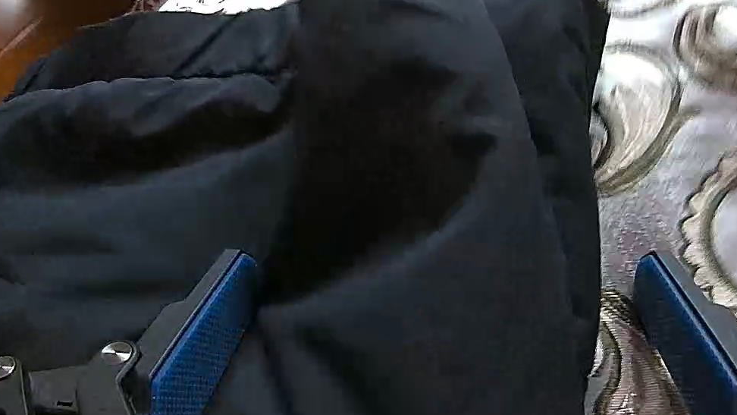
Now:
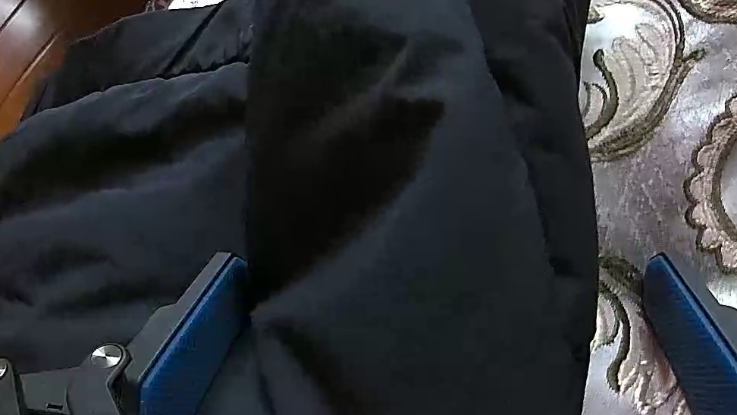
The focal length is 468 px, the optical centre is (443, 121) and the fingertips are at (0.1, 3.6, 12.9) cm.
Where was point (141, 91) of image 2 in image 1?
[152, 88]
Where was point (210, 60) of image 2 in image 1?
[223, 68]
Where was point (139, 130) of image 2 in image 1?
[148, 126]
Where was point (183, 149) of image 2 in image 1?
[194, 149]
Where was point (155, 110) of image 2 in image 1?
[165, 108]
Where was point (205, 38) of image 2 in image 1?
[219, 46]
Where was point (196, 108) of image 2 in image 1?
[210, 112]
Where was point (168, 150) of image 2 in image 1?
[178, 148]
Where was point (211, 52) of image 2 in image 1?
[225, 60]
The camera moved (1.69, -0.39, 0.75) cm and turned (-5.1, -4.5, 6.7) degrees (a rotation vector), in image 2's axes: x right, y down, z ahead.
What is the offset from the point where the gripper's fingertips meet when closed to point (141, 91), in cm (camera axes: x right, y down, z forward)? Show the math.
In image 1: (152, 88)
Lens distortion: too large to triangulate
Depth ≈ 14.3 cm
Right of the camera ≈ -10.9 cm
Down from the camera ≈ -1.1 cm
From the fingertips = (right, down, depth) - fingertips = (-10.9, -1.1, 14.3) - (0.1, 3.6, 12.9) = (-11.0, -4.7, 1.4) cm
Between the fingers? no
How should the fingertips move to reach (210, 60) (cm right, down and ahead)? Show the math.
In image 1: (223, 68)
Lens distortion: too large to triangulate
Depth ≈ 16.4 cm
Right of the camera ≈ -9.0 cm
Down from the camera ≈ -2.4 cm
From the fingertips = (right, down, depth) - fingertips = (-9.0, -2.4, 16.4) - (0.1, 3.6, 12.9) = (-9.1, -6.0, 3.5) cm
Between the fingers? no
